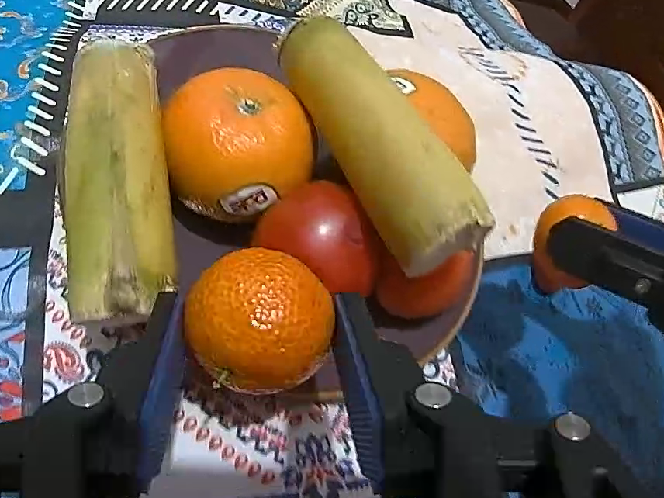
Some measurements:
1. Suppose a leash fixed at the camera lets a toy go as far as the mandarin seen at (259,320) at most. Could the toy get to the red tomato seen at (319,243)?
No
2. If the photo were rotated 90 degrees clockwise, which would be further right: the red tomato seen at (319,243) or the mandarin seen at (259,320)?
The red tomato
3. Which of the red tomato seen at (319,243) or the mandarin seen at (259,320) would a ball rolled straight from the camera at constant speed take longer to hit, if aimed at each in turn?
The red tomato
